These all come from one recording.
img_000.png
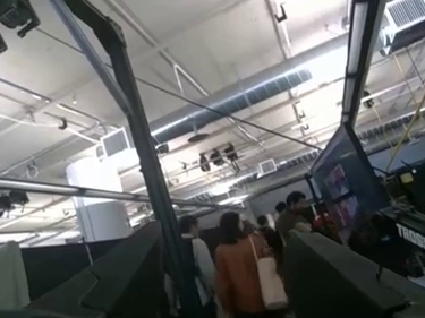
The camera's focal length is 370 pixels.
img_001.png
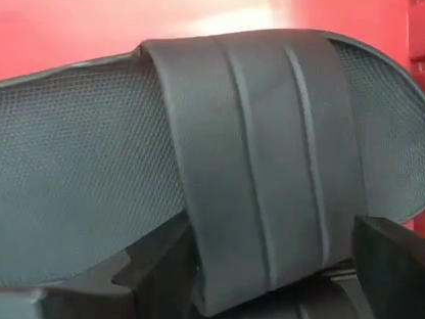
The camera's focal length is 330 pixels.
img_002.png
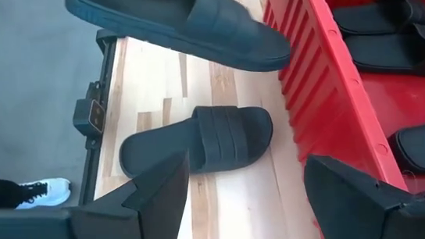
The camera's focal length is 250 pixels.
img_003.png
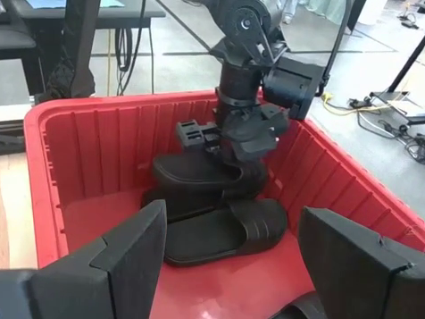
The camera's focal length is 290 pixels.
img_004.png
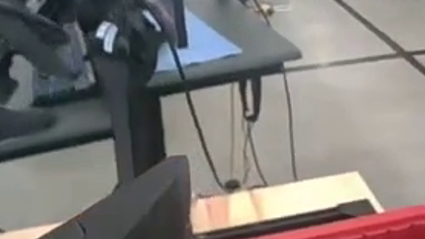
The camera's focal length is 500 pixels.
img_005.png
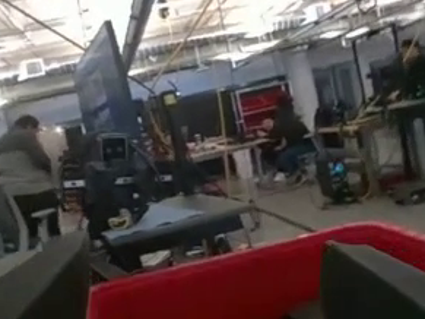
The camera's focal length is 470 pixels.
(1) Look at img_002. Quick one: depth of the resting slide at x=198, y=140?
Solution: 0.38 metres, roughly.
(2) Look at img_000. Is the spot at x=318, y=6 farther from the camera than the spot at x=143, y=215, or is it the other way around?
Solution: I'd go with the spot at x=143, y=215.
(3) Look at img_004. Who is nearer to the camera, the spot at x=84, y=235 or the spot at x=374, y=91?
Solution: It looks like the spot at x=84, y=235 is nearer.
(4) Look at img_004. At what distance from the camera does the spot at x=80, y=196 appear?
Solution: It's about 2.33 metres away.
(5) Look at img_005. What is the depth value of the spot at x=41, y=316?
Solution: Roughly 0.07 metres from the viewpoint.
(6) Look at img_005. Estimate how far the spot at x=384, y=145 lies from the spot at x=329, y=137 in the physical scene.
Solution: They're about 0.72 metres apart.
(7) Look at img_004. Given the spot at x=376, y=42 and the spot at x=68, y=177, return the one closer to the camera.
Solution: The spot at x=68, y=177 sits closer.
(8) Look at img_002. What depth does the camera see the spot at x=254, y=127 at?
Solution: 0.40 metres from the camera.
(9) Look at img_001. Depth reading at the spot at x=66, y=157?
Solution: 0.12 metres.
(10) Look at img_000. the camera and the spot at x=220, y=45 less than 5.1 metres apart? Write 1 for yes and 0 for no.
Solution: 1
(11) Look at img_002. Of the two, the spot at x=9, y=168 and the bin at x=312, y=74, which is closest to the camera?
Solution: The bin at x=312, y=74 is closer to the camera.
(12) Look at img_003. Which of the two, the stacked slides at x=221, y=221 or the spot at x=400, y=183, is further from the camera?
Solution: The spot at x=400, y=183, I'd say.
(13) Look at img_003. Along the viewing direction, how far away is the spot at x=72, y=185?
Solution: I'd estimate 0.49 metres.
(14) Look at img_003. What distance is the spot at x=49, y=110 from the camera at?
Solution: Its depth is about 0.39 metres.
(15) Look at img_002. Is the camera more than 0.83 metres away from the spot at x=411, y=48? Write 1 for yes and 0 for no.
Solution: 0
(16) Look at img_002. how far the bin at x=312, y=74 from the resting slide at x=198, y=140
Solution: ~0.19 metres
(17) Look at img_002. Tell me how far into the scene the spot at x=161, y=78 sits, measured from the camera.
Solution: Roughly 0.48 metres.
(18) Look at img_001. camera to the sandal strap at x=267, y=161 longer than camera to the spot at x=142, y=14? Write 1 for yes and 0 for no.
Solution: 0
